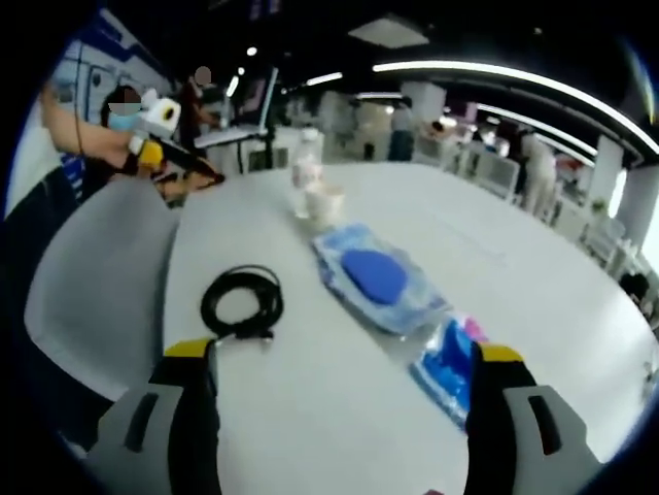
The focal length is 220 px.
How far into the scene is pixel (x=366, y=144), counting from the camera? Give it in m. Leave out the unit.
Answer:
4.65
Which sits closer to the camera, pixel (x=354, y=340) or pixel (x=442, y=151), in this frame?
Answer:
pixel (x=354, y=340)
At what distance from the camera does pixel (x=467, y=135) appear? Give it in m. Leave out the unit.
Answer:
2.67
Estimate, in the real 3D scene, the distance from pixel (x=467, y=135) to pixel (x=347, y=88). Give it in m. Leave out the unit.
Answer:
3.17
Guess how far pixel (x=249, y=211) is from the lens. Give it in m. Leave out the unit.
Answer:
0.45
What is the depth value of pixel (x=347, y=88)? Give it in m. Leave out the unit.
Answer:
4.23
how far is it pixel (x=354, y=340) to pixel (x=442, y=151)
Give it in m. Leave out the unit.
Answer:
2.78
